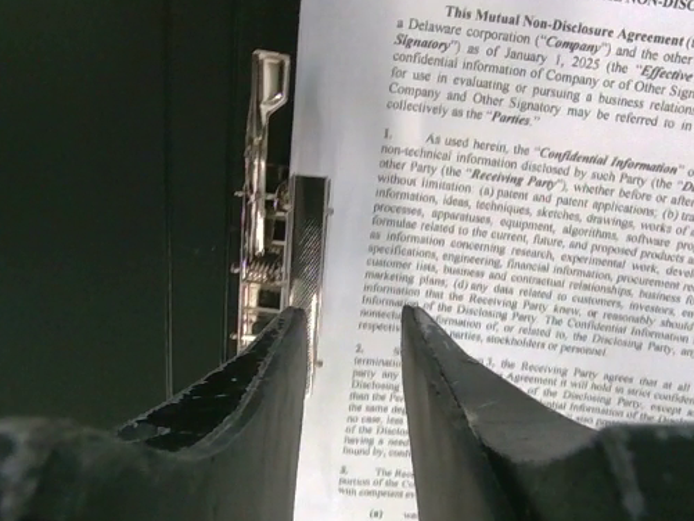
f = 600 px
- In this photo, does the spot at (x=561, y=71) lie less than 25 cm from the point the shot was taken from?
- Yep
- Camera distance of the spot at (x=107, y=50)?
- It's roughly 17.8 cm from the lens.
- Is the camera closer to the spot at (x=502, y=421) than to the spot at (x=317, y=509)?
- Yep
- How far off is the spot at (x=420, y=373) from whoever took this picture?
- That's 10.9 cm.
- How far is the spot at (x=423, y=360) from where the picture was taken?
- I'd say 10.9 cm.
- What depth would a depth sensor at the camera report for the spot at (x=146, y=151)?
- It's 18.7 cm away.
